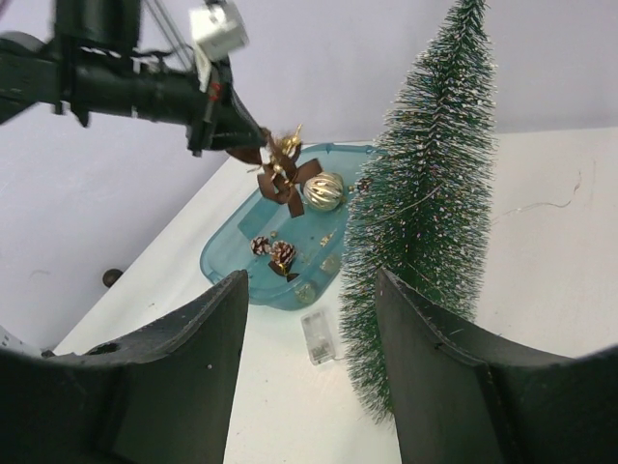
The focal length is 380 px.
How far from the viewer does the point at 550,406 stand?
4.5 cm

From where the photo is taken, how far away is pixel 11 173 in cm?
73.4

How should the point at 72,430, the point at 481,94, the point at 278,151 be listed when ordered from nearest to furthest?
the point at 72,430
the point at 481,94
the point at 278,151

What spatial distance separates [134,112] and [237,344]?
0.338 meters

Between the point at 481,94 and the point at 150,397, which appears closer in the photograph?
the point at 150,397

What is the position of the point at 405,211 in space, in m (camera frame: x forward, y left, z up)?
(0.263, -0.064, 0.016)

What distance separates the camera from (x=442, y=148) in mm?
231

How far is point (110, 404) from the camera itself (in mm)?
53

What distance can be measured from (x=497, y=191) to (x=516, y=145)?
12.9 centimetres

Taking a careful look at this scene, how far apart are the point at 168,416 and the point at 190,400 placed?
0.040 ft

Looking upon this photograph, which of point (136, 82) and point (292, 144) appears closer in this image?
point (136, 82)

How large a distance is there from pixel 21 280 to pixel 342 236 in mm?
678

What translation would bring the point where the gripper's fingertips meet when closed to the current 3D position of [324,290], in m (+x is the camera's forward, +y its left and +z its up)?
(0.461, -0.020, -0.074)

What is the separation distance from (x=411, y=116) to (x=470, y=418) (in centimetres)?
20.7

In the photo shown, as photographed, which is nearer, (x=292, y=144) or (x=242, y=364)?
(x=292, y=144)

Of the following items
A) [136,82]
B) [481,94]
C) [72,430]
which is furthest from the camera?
[136,82]

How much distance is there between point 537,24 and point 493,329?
48.0cm

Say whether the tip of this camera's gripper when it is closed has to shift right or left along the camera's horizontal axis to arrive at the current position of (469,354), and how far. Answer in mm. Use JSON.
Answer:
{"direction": "right", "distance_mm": 30}

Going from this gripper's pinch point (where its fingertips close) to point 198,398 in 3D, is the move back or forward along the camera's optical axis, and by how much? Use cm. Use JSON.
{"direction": "back", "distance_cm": 6.3}

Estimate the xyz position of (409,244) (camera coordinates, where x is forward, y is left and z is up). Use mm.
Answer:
(272, -70, -7)

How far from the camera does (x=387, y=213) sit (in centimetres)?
27.1

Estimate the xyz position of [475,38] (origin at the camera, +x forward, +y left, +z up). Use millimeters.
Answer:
(212, -92, 111)

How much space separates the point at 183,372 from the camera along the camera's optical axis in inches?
3.04

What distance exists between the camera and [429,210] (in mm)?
253

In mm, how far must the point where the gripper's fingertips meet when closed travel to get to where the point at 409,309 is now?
57

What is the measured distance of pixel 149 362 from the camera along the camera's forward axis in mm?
62

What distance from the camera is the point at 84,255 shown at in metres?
0.860
